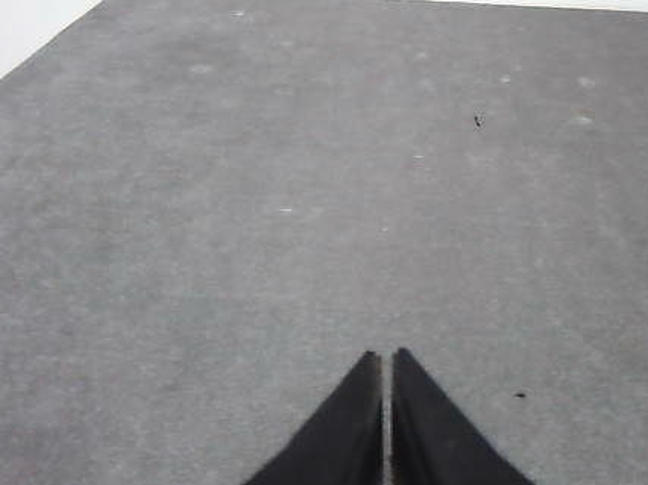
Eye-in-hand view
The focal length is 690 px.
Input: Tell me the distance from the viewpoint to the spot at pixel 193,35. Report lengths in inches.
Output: 23.7 inches.
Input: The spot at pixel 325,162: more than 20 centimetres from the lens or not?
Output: Yes.
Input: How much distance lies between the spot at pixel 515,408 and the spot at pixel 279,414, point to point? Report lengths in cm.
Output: 8.9 centimetres.
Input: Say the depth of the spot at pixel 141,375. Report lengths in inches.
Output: 11.1 inches.
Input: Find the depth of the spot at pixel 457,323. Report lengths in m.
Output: 0.302 metres.
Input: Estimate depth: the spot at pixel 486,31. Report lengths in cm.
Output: 61.7 centimetres.
